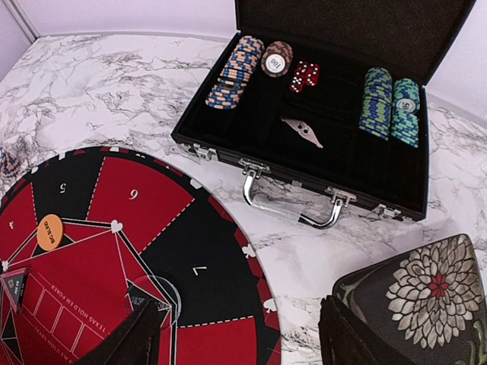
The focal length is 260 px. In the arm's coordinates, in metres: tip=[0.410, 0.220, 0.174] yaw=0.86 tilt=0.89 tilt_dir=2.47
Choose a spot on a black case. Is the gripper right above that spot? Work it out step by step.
Black case: at (405, 37)
Spot straight below the gripper: (247, 302)
Gap right in the picture ≈ 0.219 m
Gap up in the picture ≈ 0.285 m
Picture right, in the arm's axes = (cos(yaw), sin(yaw)) = (cos(0.86), sin(0.86)) = (0.652, 0.758)
Picture up, in the arm's axes = (-sin(yaw), cos(yaw)) = (-0.758, 0.652)
Move = gap right · picture right + gap up · picture up = 0.219 · (0.652, 0.758) + 0.285 · (-0.758, 0.652) = (-0.073, 0.352) m
Target = tip + move = (0.410, 0.220) + (-0.073, 0.352) = (0.337, 0.572) m
Distance to move = √((-0.073)² + 0.352²) = 0.359 m
Lined up (within 0.02 m)? 0.359 ≥ 0.02, so no
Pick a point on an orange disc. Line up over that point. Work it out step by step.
Orange disc: at (49, 230)
Spot straight below the gripper: (247, 302)
Gap right in the picture ≈ -0.253 m
Gap up in the picture ≈ 0.069 m
Picture right, in the arm's axes = (cos(yaw), sin(yaw)) = (cos(0.86), sin(0.86)) = (0.652, 0.758)
Picture up, in the arm's axes = (-sin(yaw), cos(yaw)) = (-0.758, 0.652)
Move = gap right · picture right + gap up · picture up = -0.253 · (0.652, 0.758) + 0.069 · (-0.758, 0.652) = (-0.217, -0.147) m
Target = tip + move = (0.410, 0.220) + (-0.217, -0.147) = (0.193, 0.073) m
Distance to move = √((-0.217)² + (-0.147)²) = 0.262 m
Lined up already (within 0.02 m)? 0.262 ≥ 0.02, so no
